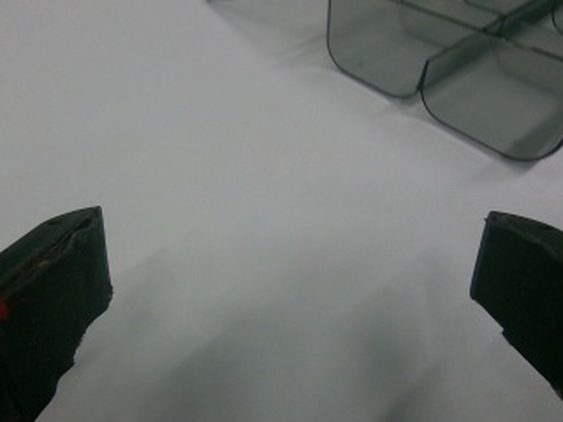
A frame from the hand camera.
[request] What's the depth of pixel (525,27) in this frame?
[reply] Approx. 23.1 centimeters
[request] In terms of depth, which comes first from the camera: pixel (125,171) or pixel (11,259)?
[reply] Pixel (11,259)
[request] Out of pixel (315,27) and pixel (521,396), which is closer in?
[reply] Pixel (521,396)
[request] Say the depth of pixel (519,329).
[reply] Approx. 8.2 centimeters
[request] What is the depth value of pixel (528,150)?
[reply] Approx. 15.5 centimeters
[request] What's the spatial distance between pixel (315,27) and pixel (125,171)?
[reply] Approx. 15.7 centimeters
